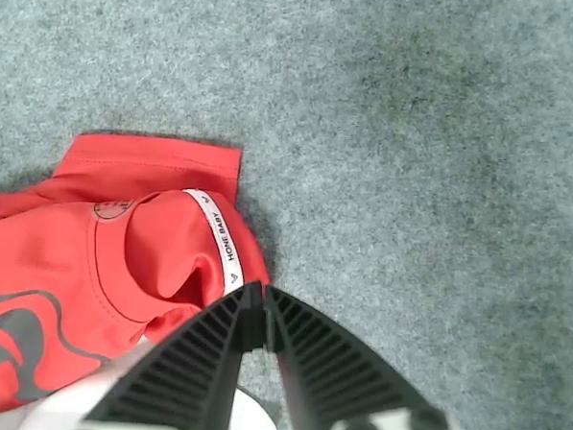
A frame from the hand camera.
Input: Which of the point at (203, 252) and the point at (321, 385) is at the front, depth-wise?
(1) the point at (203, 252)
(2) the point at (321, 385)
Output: 2
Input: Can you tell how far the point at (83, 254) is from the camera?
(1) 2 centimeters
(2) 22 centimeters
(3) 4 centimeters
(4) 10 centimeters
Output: 2
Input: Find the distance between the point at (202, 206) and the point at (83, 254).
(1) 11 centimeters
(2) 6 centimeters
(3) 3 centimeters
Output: 2
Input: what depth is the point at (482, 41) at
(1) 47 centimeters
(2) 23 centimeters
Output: 2
